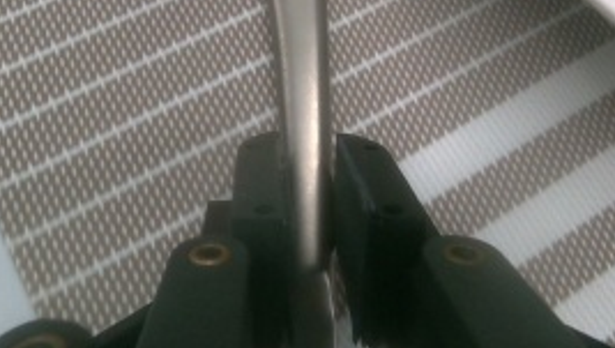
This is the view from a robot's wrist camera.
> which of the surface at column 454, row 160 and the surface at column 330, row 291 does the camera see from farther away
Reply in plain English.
Of the pair the surface at column 454, row 160 and the surface at column 330, row 291, the one farther out is the surface at column 454, row 160.
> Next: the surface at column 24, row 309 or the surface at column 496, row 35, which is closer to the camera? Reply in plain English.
Of the surface at column 24, row 309 and the surface at column 496, row 35, nearest the camera position is the surface at column 24, row 309.
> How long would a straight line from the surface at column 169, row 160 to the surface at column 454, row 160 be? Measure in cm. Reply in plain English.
The straight-line distance between the surface at column 169, row 160 and the surface at column 454, row 160 is 6.7 cm.
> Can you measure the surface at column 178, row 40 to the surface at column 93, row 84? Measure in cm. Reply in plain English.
A straight line from the surface at column 178, row 40 to the surface at column 93, row 84 would be 2.3 cm long.
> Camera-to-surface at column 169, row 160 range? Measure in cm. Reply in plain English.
In camera coordinates, the surface at column 169, row 160 has a depth of 11.0 cm.
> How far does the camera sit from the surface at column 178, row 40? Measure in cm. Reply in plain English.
By my estimate, the surface at column 178, row 40 is 11.7 cm from the camera.
